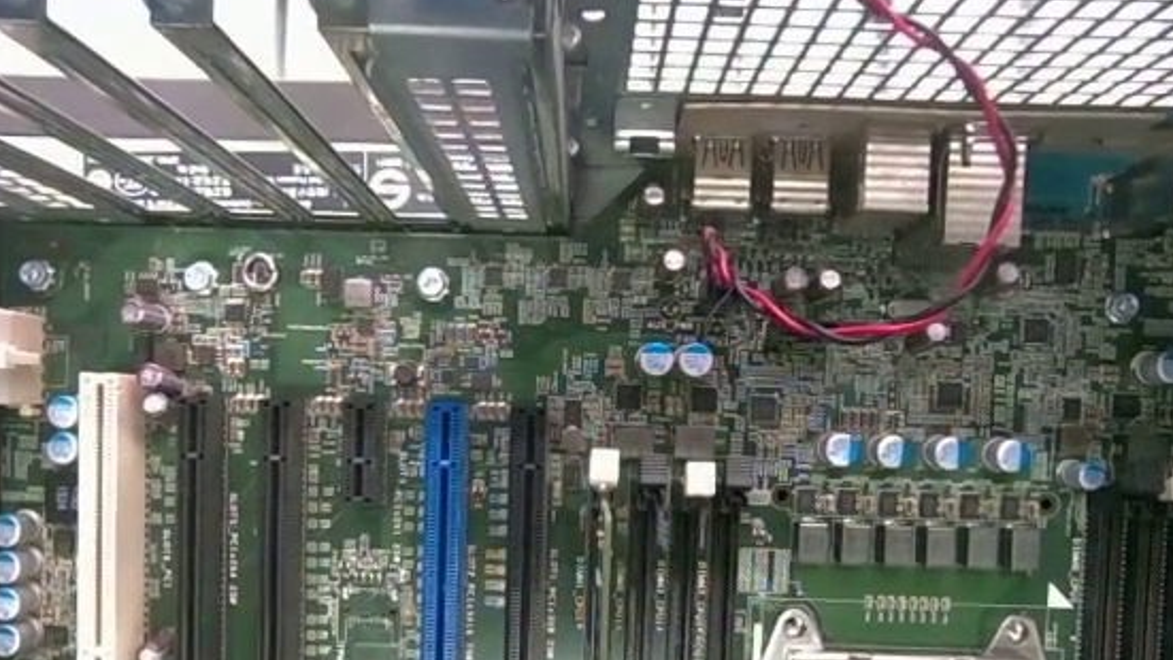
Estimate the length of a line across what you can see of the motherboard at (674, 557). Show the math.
True span ≈ 26.9 cm
Opposite edges: (18, 571), (1084, 549)
Span in pixels = √((1084 - 18)² + (571 - 549)²) = 1066 px
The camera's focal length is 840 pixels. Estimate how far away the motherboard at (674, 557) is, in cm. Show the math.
Distance from the camera = focal length · true span / span in pixels = 840 · 26.9 / 1066 = 21.2 cm
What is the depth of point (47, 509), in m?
0.209
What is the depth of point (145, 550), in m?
0.212
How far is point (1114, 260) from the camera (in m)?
0.208
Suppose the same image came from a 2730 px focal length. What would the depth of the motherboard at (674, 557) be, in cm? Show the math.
Distance from the camera = focal length · true span / span in pixels = 2730 · 26.9 / 1066 = 68.9 cm
